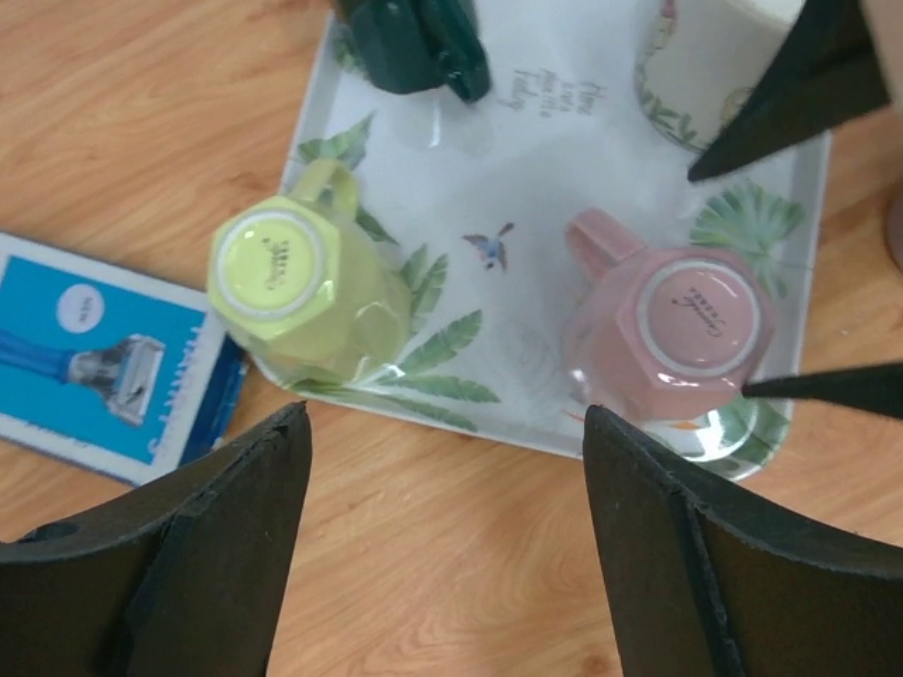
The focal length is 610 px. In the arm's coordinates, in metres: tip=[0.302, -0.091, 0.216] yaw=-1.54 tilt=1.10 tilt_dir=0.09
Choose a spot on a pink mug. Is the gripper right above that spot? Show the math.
Pink mug: at (670, 325)
Spot straight below the gripper: (486, 450)
Offset right in the image ~ 0.078 m
Offset up in the image ~ 0.044 m
Image right, in the arm's axes = (cos(yaw), sin(yaw)) = (cos(-1.54), sin(-1.54)) = (0.031, -1.000)
Image up, in the arm's axes = (-sin(yaw), cos(yaw)) = (1.000, 0.031)
Move = offset right * image right + offset up * image up = 0.078 * (0.031, -1.000) + 0.044 * (1.000, 0.031) = (0.046, -0.077) m
Target = tip + move = (0.302, -0.091) + (0.046, -0.077) = (0.348, -0.168) m
Distance to move = sqrt(0.046**2 + (-0.077)**2) = 0.090 m
Lined up (within 0.02 m)? 0.090 >= 0.02, so no
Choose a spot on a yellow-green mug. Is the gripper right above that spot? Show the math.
Yellow-green mug: at (309, 296)
Spot straight below the gripper: (486, 450)
Offset right in the image ~ -0.066 m
Offset up in the image ~ 0.057 m
Image right, in the arm's axes = (cos(yaw), sin(yaw)) = (cos(-1.54), sin(-1.54)) = (0.031, -1.000)
Image up, in the arm's axes = (-sin(yaw), cos(yaw)) = (1.000, 0.031)
Move = offset right * image right + offset up * image up = -0.066 * (0.031, -1.000) + 0.057 * (1.000, 0.031) = (0.055, 0.068) m
Target = tip + move = (0.302, -0.091) + (0.055, 0.068) = (0.357, -0.023) m
Distance to move = sqrt(0.055**2 + 0.068**2) = 0.087 m
Lined up (within 0.02 m)? 0.087 >= 0.02, so no
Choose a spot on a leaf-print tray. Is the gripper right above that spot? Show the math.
Leaf-print tray: at (479, 175)
Spot straight below the gripper: (486, 450)
Offset right in the image ~ -0.003 m
Offset up in the image ~ 0.164 m
Image right, in the arm's axes = (cos(yaw), sin(yaw)) = (cos(-1.54), sin(-1.54)) = (0.031, -1.000)
Image up, in the arm's axes = (-sin(yaw), cos(yaw)) = (1.000, 0.031)
Move = offset right * image right + offset up * image up = -0.003 * (0.031, -1.000) + 0.164 * (1.000, 0.031) = (0.164, 0.008) m
Target = tip + move = (0.302, -0.091) + (0.164, 0.008) = (0.466, -0.083) m
Distance to move = sqrt(0.164**2 + 0.008**2) = 0.164 m
Lined up (within 0.02 m)? 0.164 >= 0.02, so no
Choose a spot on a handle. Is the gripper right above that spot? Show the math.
Handle: at (600, 240)
Spot straight below the gripper: (486, 450)
Offset right in the image ~ 0.058 m
Offset up in the image ~ 0.095 m
Image right, in the arm's axes = (cos(yaw), sin(yaw)) = (cos(-1.54), sin(-1.54)) = (0.031, -1.000)
Image up, in the arm's axes = (-sin(yaw), cos(yaw)) = (1.000, 0.031)
Move = offset right * image right + offset up * image up = 0.058 * (0.031, -1.000) + 0.095 * (1.000, 0.031) = (0.097, -0.055) m
Target = tip + move = (0.302, -0.091) + (0.097, -0.055) = (0.399, -0.146) m
Distance to move = sqrt(0.097**2 + (-0.055)**2) = 0.112 m
Lined up (within 0.02 m)? 0.112 >= 0.02, so no
